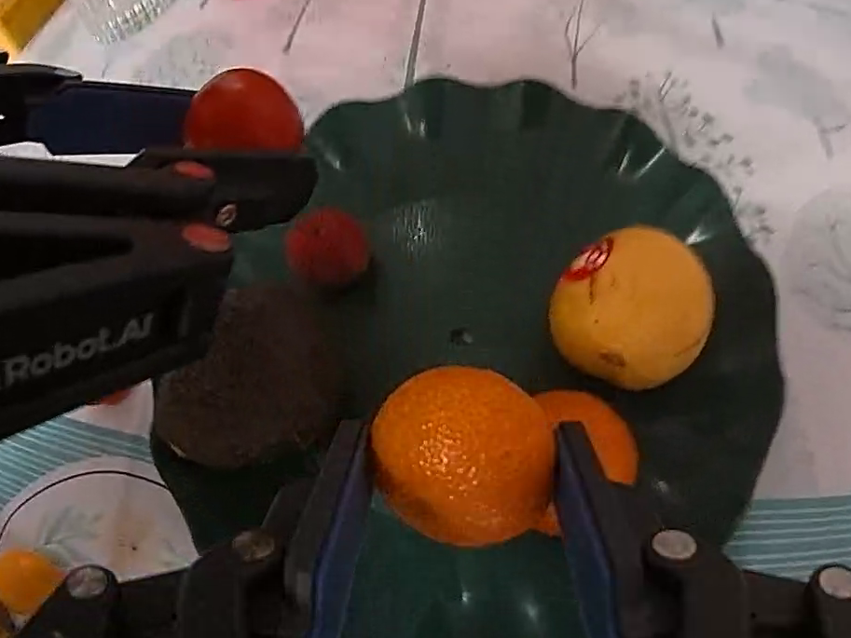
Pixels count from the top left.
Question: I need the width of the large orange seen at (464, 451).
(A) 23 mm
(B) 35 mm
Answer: B

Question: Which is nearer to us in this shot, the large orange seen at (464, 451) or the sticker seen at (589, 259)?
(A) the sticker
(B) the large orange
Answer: B

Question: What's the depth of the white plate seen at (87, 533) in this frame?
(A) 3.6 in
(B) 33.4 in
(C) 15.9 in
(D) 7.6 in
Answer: D

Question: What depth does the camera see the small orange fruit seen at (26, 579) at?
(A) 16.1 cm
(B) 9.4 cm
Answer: A

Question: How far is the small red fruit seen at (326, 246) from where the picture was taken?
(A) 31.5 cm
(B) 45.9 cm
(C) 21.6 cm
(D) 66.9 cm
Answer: C

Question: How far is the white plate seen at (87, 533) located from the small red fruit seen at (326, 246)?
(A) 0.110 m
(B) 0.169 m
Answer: B

